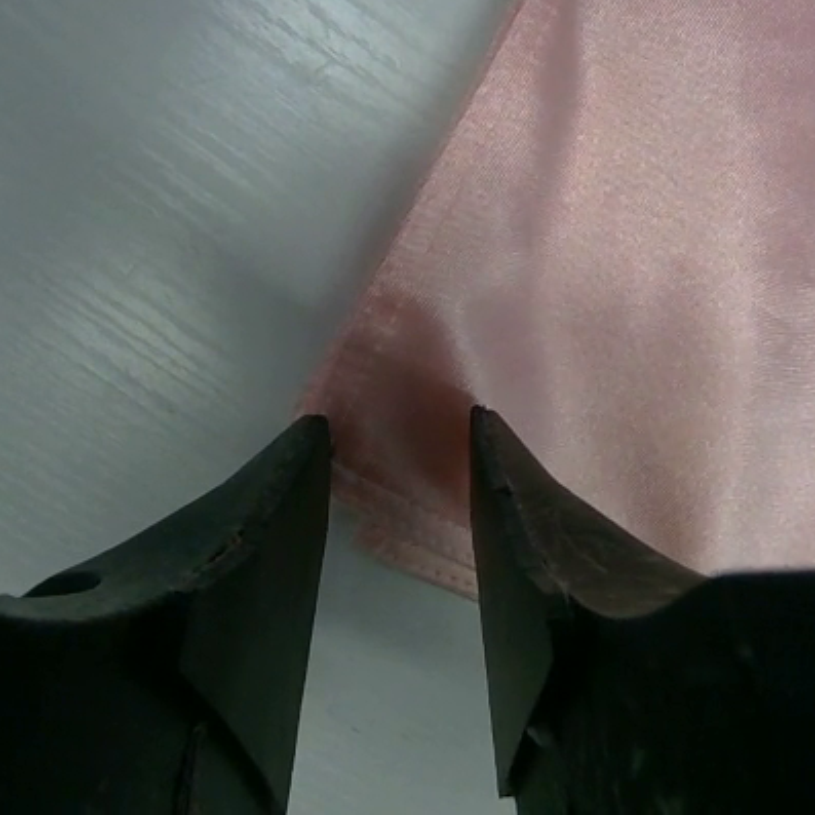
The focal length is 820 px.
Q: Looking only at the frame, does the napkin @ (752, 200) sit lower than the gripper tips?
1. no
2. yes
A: 1.
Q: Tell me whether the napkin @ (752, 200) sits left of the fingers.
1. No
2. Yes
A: 1.
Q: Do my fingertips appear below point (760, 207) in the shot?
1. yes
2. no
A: 1.
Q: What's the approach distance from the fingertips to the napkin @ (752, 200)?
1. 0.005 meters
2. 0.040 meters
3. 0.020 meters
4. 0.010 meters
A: 2.
